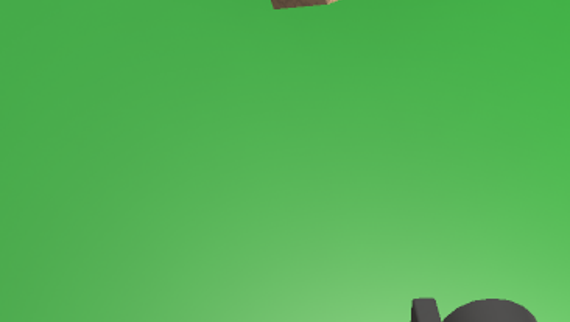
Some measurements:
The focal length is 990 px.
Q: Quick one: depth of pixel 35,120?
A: 9.6 in
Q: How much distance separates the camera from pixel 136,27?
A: 10.0 in
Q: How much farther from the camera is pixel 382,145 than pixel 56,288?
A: 1.8 in
